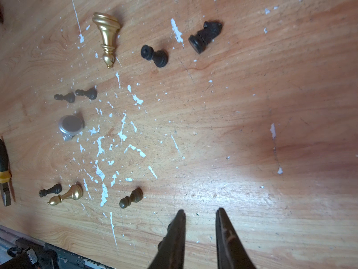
The lateral and vertical move bringing the gripper in line with the black knight seen at x=205, y=35 is 0.002 m right and 0.100 m up.
The toppled gold bishop seen at x=106, y=35 lies roughly 0.222 m from the fingertips.
Depth-wise, along the approach, the black knight seen at x=205, y=35 lies in front of the fingers by 0.103 m.
